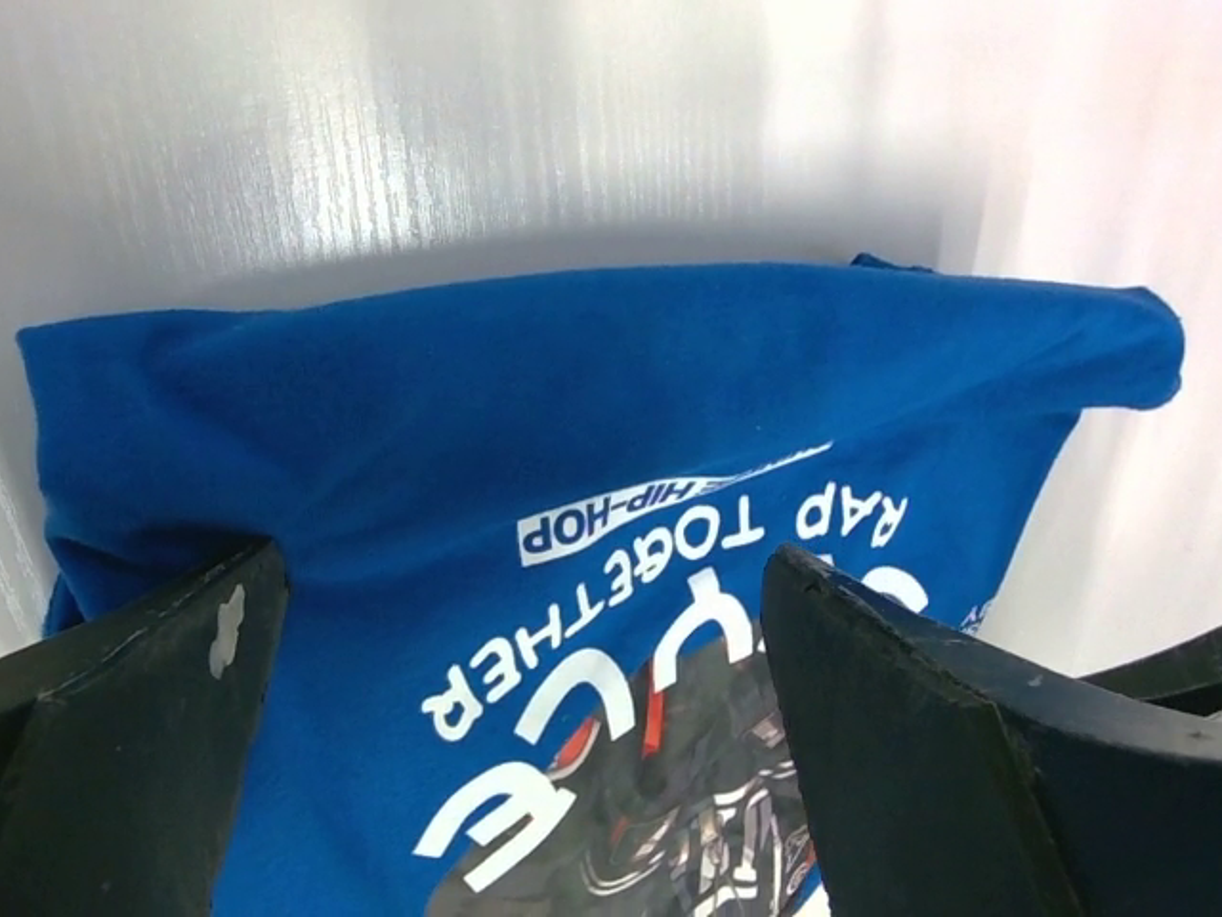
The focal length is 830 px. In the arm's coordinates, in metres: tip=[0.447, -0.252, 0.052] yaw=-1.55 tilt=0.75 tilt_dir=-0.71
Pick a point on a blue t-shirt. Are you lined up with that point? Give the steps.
Blue t-shirt: pixel (526, 453)
Where the gripper would land, going straight down: (481, 541)
Offset right in the picture ~ 0.007 m
Offset up in the picture ~ 0.018 m
Picture right, in the arm's axes = (cos(yaw), sin(yaw)) = (cos(-1.55), sin(-1.55)) = (0.021, -1.000)
Picture up, in the arm's axes = (-sin(yaw), cos(yaw)) = (1.000, 0.021)
Move = offset right * picture right + offset up * picture up = 0.007 * (0.021, -1.000) + 0.018 * (1.000, 0.021) = (0.018, -0.007) m
Goal = tip + move = (0.447, -0.252) + (0.018, -0.007) = (0.465, -0.259) m
Length of the move = sqrt(0.018**2 + (-0.007)**2) = 0.019 m
Lined up (within 0.02 m)? 0.019 < 0.02, so yes
